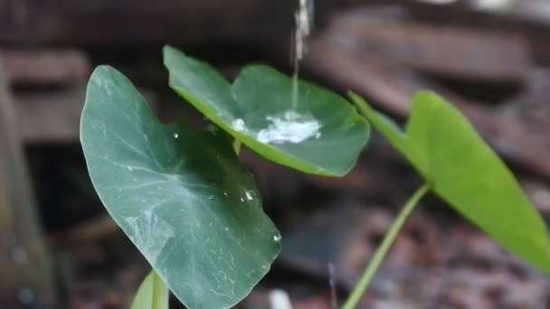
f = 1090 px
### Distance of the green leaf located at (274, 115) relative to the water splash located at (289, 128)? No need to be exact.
39 millimetres.

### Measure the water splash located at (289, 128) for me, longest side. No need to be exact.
48 millimetres.

